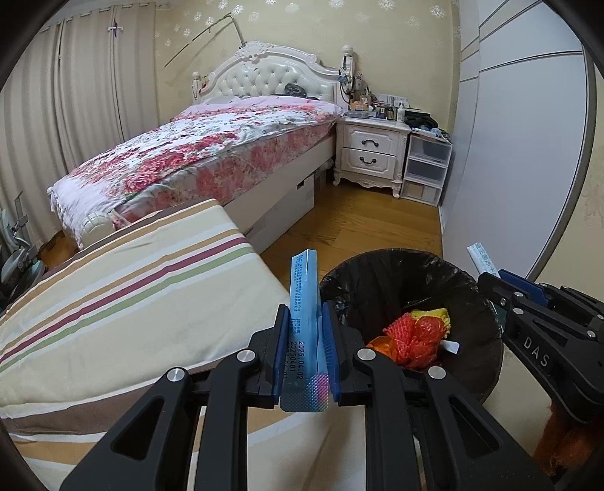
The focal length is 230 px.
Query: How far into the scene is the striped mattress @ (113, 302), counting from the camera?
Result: 18.1 centimetres.
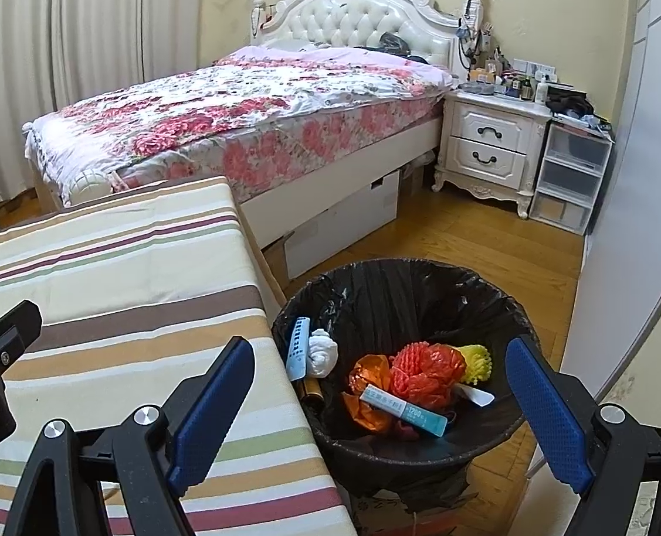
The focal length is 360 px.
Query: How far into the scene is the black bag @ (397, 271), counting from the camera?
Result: 43.9 centimetres.
